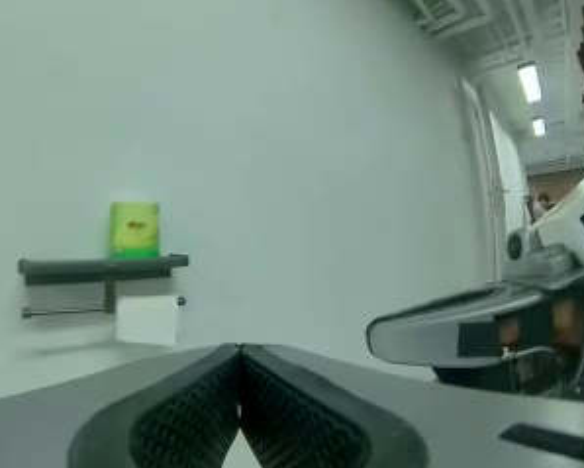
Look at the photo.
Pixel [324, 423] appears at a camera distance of 0.072 m.
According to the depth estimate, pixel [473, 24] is 1.816 m from the camera.
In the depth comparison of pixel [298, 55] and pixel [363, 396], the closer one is pixel [363, 396].
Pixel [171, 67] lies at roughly 0.590 m from the camera.
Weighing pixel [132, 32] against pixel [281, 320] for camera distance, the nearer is pixel [132, 32].
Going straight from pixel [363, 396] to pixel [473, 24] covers 2.742 m.
